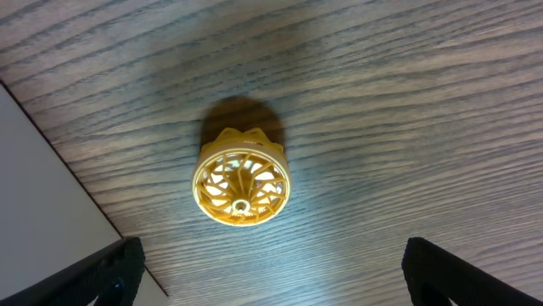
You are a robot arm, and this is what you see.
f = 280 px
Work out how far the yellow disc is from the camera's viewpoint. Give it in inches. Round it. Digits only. 5
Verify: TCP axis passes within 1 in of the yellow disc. Yes
